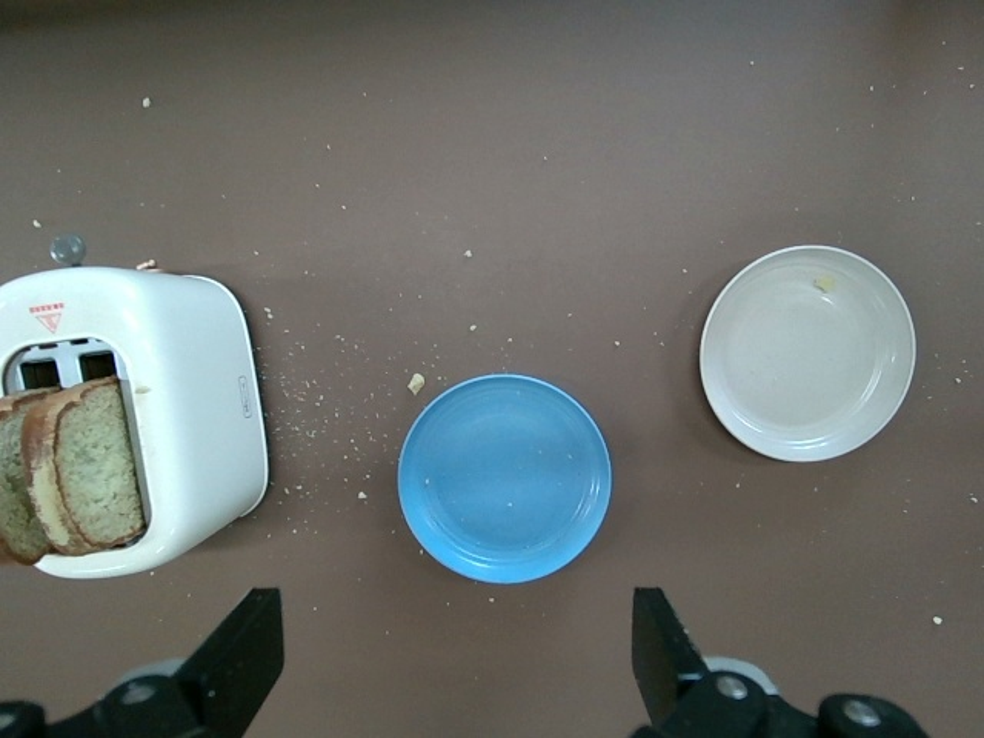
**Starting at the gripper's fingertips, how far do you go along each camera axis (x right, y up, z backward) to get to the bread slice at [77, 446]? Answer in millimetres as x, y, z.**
(-251, 18, -203)

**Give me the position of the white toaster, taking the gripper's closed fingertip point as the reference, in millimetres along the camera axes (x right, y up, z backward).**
(-228, 94, -257)

